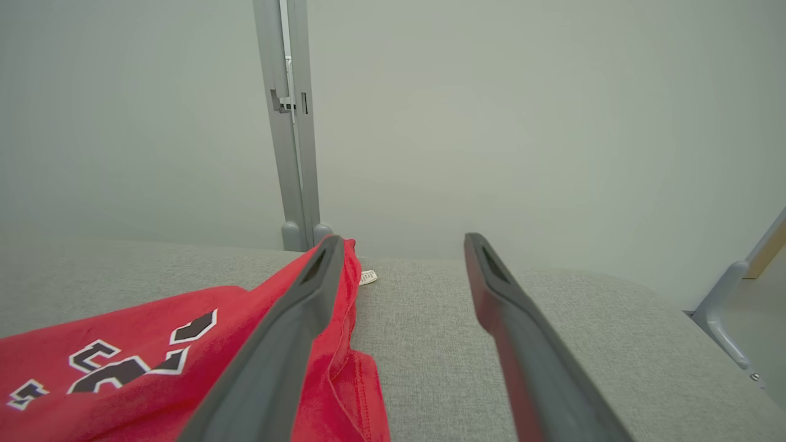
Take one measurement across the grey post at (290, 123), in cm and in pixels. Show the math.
Physical size ≈ 8.0 cm
Endpoints: (270, 126), (313, 121)
Apparent size = sqrt((313 - 270)^2 + (126 - 121)^2) = 43 px
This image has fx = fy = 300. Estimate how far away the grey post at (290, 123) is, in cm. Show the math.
Depth = focal length * physical size / apparent size = 300 * 8.0 / 43 = 55.8 cm
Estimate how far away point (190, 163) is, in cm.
58.5
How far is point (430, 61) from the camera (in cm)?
47.8
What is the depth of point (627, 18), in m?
0.43
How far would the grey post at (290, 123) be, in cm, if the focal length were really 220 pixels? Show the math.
Depth = focal length * physical size / apparent size = 220 * 8.0 / 43 = 40.9 cm
